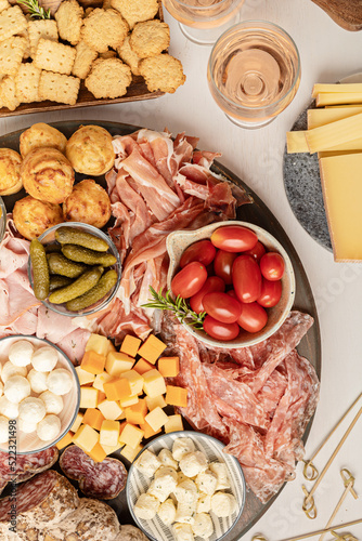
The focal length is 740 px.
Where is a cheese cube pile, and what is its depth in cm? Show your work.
Location: (124, 396)
Edges: (91, 457), (156, 338)
Span in pixels = sqrt((156 - 91)^2 + (457 - 338)^2) = 136 px
Physical span ≈ 12.2 cm
Depth = focal length * physical span / span in pixels = 740 * 12.2 / 136 = 66.4 cm
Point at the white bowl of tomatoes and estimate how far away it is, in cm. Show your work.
Location: (231, 282)
Edges: (182, 232), (275, 330)
Span in pixels = sqrt((275 - 182)^2 + (330 - 232)^2) = 135 px
Physical span ≈ 10.9 cm
Depth = focal length * physical span / span in pixels = 740 * 10.9 / 135 = 59.7 cm
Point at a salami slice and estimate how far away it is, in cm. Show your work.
Location: (93, 473)
Edges: (61, 457), (123, 488)
Span in pixels = sqrt((123 - 61)^2 + (488 - 457)^2) = 69 px
Physical span ≈ 6.4 cm
Depth = focal length * physical span / span in pixels = 740 * 6.4 / 69 = 68.6 cm
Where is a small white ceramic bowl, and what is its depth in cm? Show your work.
Location: (273, 313)
Edges: (180, 231), (281, 325)
Span in pixels = sqrt((281 - 180)^2 + (325 - 231)^2) = 138 px
Physical span ≈ 11.3 cm
Depth = focal length * physical span / span in pixels = 740 * 11.3 / 138 = 60.6 cm
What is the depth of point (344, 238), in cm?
63.4
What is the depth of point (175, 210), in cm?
64.9
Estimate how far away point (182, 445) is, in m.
0.660
